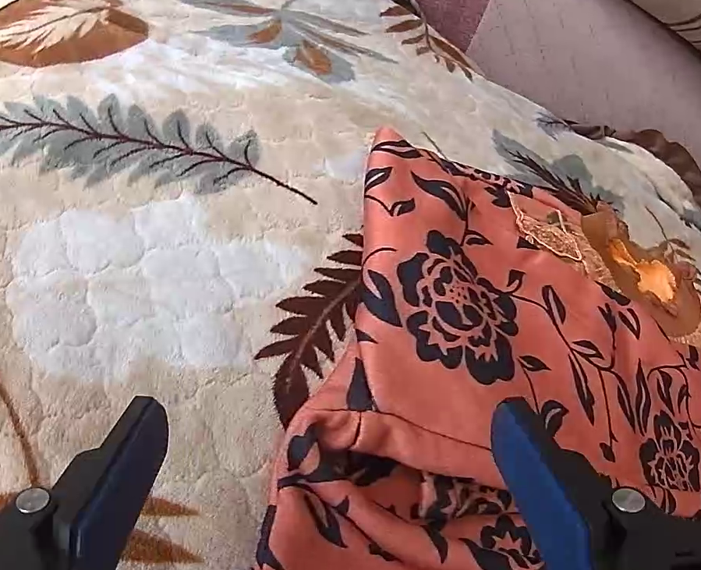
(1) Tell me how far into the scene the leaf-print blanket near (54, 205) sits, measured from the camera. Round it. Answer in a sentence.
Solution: The distance from the camera to the leaf-print blanket near (54, 205) comes out to 18 cm.
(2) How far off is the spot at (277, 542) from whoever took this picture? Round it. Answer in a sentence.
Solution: The spot at (277, 542) lies at roughly 14 cm from the camera.
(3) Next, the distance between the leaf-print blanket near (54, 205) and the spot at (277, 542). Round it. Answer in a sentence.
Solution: As the crow flies, the leaf-print blanket near (54, 205) to the spot at (277, 542) is 17 cm.
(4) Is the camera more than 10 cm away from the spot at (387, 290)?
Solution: yes
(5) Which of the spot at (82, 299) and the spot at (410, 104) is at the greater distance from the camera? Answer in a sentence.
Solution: When the spot at (82, 299) and the spot at (410, 104) are compared by camera distance, the farther is the spot at (410, 104).
